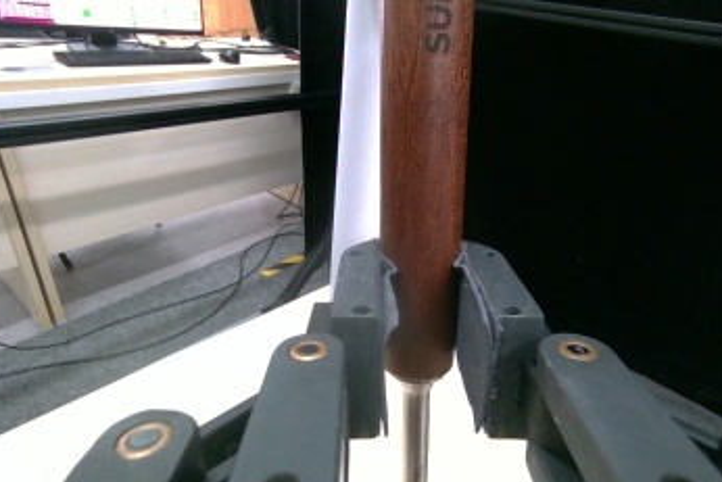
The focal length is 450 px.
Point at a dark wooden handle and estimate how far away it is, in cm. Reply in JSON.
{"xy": [428, 26], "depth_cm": 8.2}
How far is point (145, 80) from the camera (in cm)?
131.3
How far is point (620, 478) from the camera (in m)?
0.05
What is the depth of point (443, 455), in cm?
43.6
